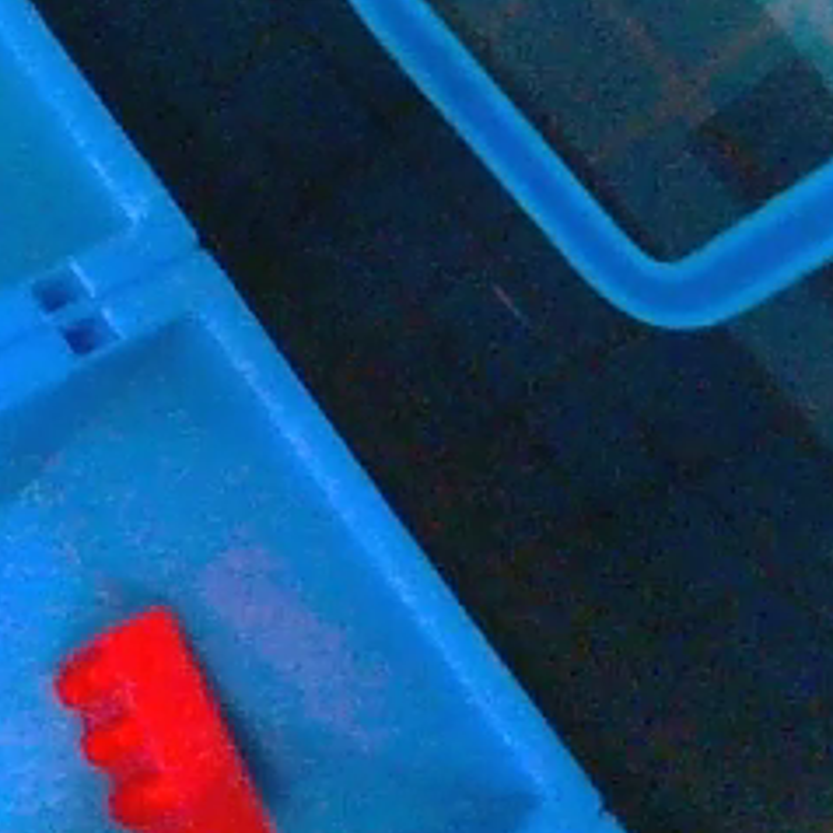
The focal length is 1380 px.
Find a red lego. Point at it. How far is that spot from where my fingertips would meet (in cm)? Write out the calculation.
Where the fingertips would meet: at (484, 792), depth ≈ 9.3 cm
Red lego: at (159, 740), depth ≈ 33.2 cm
Ahead = object depth − fingertip depth = 33.2 − 9.3 = 23.9 cm
Right of the fingertips ≈ -7.5 cm
Down from the fingertips ≈ 7.6 cm
Straight-line distance = √(ahead² + right² + down²) = √(23.9² + (-7.5)² + 7.6²) = 26.2 cm
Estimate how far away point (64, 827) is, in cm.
33.8
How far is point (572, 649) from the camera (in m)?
0.40
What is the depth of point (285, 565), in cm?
31.3
